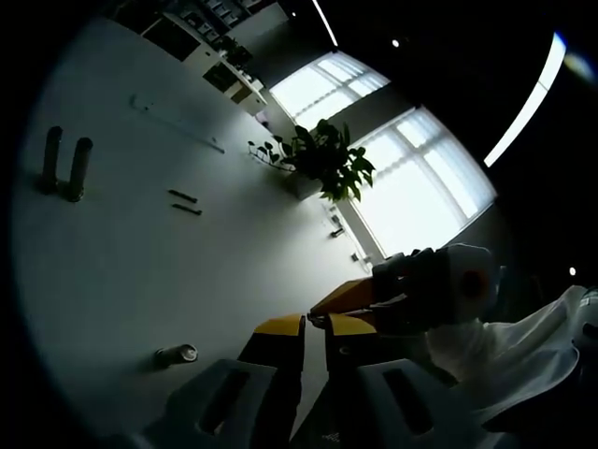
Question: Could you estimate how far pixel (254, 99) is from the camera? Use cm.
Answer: approximately 256.9 cm

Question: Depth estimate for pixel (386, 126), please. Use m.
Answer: approximately 2.447 m

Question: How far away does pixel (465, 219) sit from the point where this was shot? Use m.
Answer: approximately 1.968 m

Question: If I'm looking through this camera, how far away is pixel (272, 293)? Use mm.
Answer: approximately 328 mm

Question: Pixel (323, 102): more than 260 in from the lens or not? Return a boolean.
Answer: false

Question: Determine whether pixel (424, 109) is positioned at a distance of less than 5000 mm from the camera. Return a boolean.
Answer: true

